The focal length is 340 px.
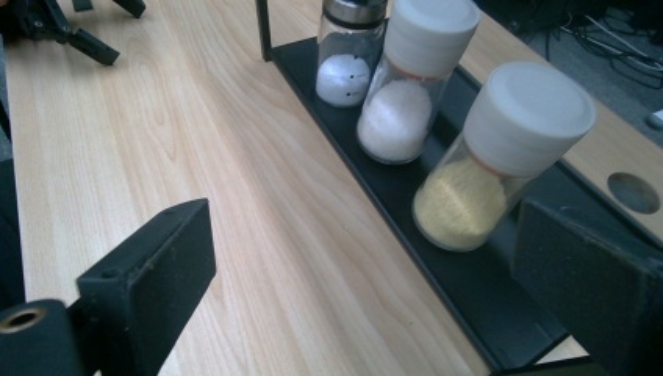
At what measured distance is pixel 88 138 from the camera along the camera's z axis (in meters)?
0.329

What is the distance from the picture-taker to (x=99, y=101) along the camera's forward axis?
0.356 meters

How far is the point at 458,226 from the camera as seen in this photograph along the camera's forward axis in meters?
0.254

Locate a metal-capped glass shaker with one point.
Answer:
[349,58]

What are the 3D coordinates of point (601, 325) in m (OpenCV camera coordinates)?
(0.054, 0.027, 0.068)

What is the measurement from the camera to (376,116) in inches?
11.49

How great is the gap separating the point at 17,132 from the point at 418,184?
389 millimetres

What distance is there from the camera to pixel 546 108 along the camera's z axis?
176mm

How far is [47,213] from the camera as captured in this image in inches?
11.19

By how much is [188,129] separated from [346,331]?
24.6 cm

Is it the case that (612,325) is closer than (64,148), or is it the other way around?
(612,325)

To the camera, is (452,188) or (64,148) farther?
(64,148)

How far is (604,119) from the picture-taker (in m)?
0.405

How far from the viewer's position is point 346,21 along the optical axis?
0.288 m

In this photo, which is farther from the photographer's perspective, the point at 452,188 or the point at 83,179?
the point at 83,179

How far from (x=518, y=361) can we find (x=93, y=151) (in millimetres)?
402

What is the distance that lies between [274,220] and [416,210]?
0.122 meters

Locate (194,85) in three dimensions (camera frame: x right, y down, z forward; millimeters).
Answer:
(-153, -115, 380)
